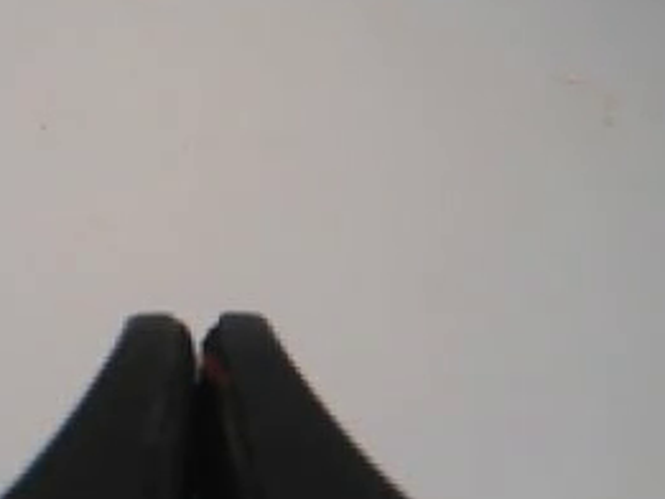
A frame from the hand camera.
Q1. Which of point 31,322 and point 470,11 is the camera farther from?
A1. point 470,11

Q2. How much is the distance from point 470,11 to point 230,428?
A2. 488 millimeters

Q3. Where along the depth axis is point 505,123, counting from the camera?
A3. 493 millimeters

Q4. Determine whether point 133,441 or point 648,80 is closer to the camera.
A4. point 133,441

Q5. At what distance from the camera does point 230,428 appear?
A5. 95 millimeters

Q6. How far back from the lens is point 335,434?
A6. 95 millimeters

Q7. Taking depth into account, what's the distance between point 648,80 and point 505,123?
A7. 78 millimeters

